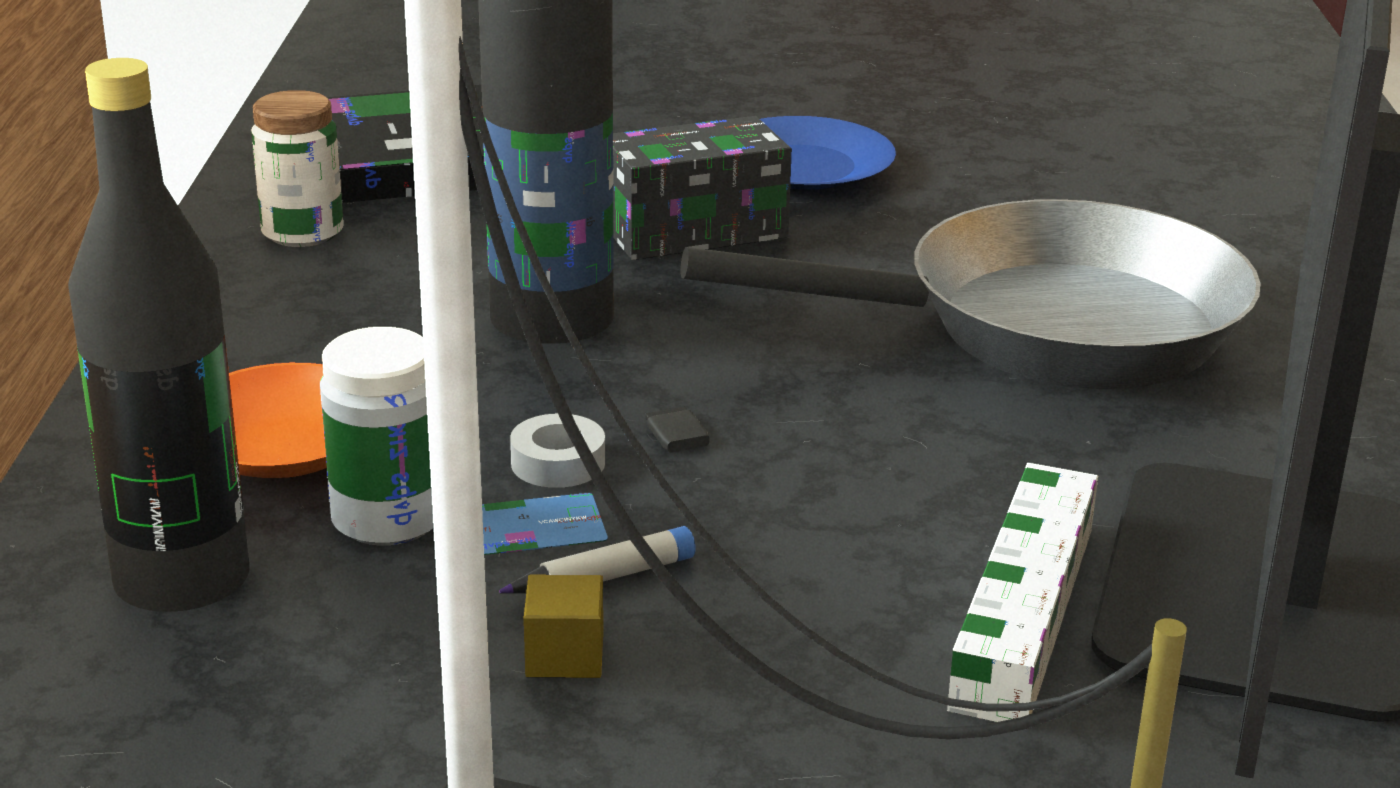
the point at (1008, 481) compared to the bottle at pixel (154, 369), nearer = the bottle at pixel (154, 369)
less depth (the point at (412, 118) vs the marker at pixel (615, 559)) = the point at (412, 118)
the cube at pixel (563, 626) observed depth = 1055 millimeters
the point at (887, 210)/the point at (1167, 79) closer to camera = the point at (887, 210)
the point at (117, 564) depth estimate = 1117 millimeters
